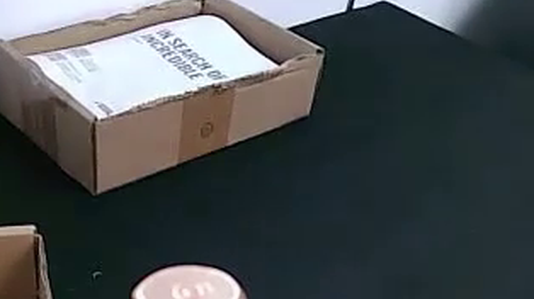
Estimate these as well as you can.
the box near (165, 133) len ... 21.0 centimetres
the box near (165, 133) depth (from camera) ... 46.4 centimetres
